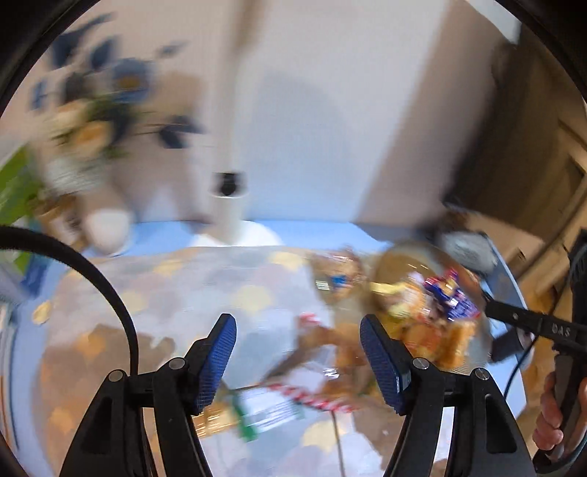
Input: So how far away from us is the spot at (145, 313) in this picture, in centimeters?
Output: About 26.9 centimeters.
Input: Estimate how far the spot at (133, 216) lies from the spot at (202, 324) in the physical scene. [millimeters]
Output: The distance is about 271 millimeters.
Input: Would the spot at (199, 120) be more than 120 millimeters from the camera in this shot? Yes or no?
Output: Yes
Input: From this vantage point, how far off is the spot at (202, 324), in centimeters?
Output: 28.3 centimeters from the camera.
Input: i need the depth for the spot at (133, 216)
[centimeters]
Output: 35.9 centimeters from the camera.
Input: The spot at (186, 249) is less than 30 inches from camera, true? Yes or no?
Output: Yes
